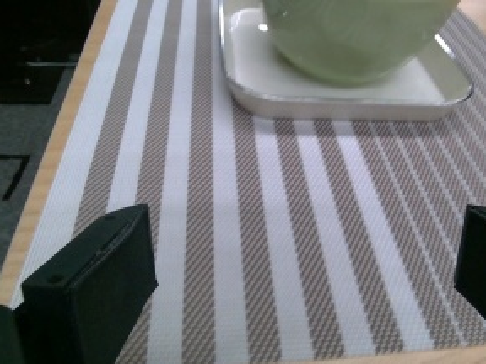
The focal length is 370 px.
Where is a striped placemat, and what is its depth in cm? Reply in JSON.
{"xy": [309, 208], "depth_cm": 16.8}
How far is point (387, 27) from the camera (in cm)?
18.0
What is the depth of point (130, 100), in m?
0.204
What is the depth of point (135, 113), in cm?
19.7
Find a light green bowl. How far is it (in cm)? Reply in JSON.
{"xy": [346, 39], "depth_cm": 18.8}
